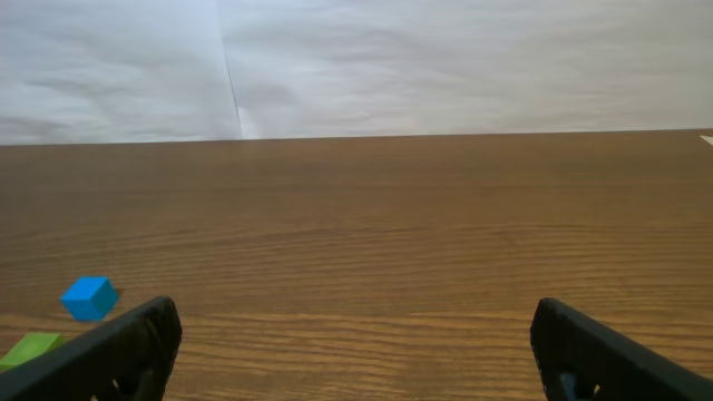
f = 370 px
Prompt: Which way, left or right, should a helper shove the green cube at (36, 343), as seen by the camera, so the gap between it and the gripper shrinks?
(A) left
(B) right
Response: B

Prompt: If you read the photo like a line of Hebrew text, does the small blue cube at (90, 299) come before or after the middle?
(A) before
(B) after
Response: B

